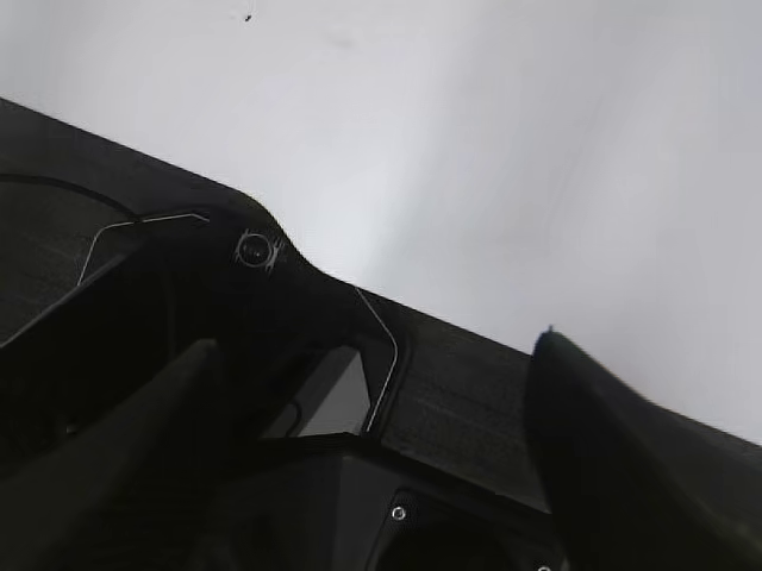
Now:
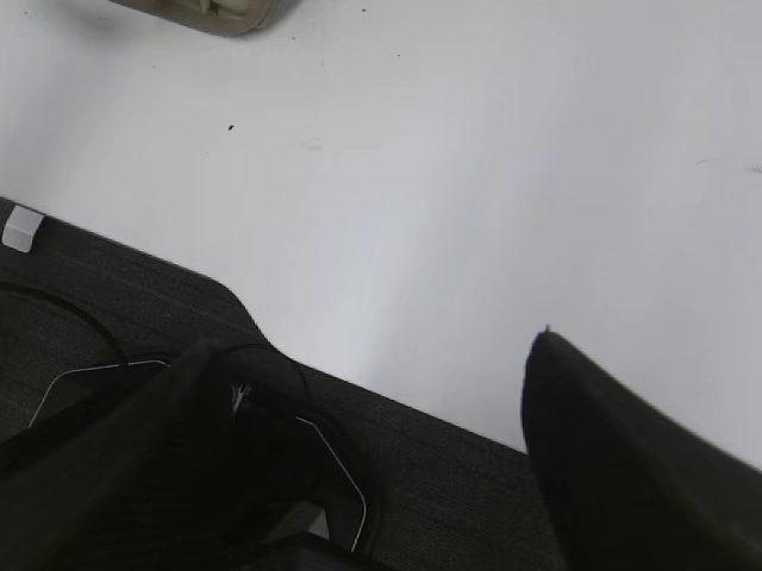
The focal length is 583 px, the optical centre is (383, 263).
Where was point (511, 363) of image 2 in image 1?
[545, 278]
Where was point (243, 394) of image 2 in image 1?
[278, 249]
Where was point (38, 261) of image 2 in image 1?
hidden
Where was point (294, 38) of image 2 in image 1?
out of view
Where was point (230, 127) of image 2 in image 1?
[247, 19]
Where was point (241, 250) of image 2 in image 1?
[268, 160]
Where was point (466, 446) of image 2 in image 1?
hidden
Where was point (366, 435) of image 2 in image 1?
hidden
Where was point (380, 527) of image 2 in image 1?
[410, 364]
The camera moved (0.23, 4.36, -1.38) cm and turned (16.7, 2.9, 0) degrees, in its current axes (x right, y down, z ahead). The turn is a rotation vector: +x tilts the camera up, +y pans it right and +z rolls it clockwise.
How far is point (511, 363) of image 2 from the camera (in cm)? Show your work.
Match in image 1: (545, 278)
Lens distortion: small
Without the rotation = (545, 278) rotated by (-16.7, -2.9, 0) degrees = (521, 453)
Disparity in y = 453 − 363 = 90 px
Pixels from centre = 453 − 263 = 190 px
Depth = (focal length × move down − pixels from centre × move ahead) ÷ disparity = (583 × 4.36 − 190 × (-1.38)) ÷ 90 = (2541.88 − (-262.2)) ÷ 90 = 2804.08 ÷ 90 = 31.2 cm
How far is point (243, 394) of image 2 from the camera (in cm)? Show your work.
Match in image 1: (278, 249)
Lens distortion: small
Without the rotation = (278, 249) rotated by (-16.7, -2.9, 0) degrees = (243, 424)
Disparity in y = 424 − 394 = 30 px
Pixels from centre = 424 − 263 = 161 px
Depth = (focal length × move down − pixels from centre × move ahead) ÷ disparity = (583 × 4.36 − 161 × (-1.38)) ÷ 30 = (2541.88 − (-222.18)) ÷ 30 = 2764.06 ÷ 30 = 92.1 cm
